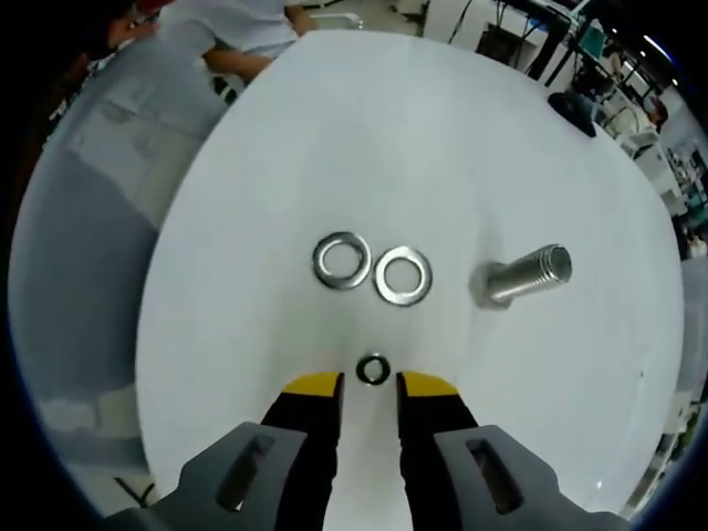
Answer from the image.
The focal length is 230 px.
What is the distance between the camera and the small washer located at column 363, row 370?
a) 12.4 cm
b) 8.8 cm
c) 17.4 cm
a
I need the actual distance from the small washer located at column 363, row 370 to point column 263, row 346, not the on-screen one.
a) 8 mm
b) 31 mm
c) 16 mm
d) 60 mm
d
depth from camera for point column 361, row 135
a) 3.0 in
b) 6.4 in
b
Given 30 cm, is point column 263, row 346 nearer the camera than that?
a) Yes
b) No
a
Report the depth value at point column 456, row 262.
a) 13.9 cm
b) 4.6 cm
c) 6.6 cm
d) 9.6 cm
a
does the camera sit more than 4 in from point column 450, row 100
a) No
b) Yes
b
